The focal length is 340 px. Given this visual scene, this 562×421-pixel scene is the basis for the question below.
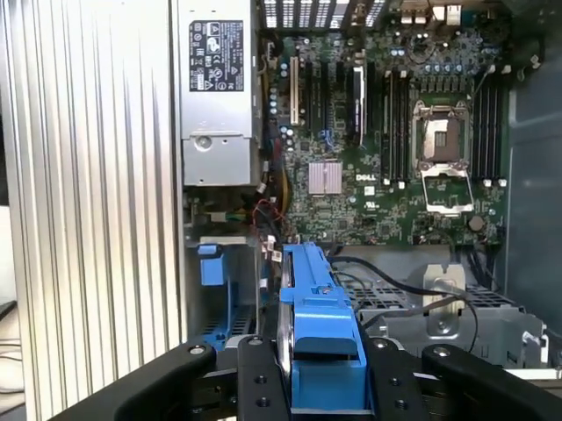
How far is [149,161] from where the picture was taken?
0.485m

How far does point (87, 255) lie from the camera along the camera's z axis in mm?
496

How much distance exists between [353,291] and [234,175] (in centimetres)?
24.2

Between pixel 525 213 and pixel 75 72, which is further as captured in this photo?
pixel 75 72

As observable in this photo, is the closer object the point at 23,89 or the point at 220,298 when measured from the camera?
the point at 220,298

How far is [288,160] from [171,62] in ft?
0.654

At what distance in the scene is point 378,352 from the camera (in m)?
0.095

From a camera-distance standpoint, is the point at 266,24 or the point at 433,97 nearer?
the point at 266,24

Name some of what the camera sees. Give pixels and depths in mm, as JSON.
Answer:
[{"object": "motherboard", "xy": [385, 159], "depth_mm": 461}]

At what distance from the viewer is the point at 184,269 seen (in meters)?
0.327

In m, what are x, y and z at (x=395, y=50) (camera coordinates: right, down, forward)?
(0.147, -0.212, 0.446)

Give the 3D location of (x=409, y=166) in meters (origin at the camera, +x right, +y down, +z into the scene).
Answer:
(0.172, -0.063, 0.464)

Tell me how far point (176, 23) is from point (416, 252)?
0.405 meters

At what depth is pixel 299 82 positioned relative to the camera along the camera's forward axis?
0.455 m

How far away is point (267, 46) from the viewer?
428mm

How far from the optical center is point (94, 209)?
19.30 inches

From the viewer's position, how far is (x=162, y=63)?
0.313m

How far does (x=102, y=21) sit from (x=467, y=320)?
611mm
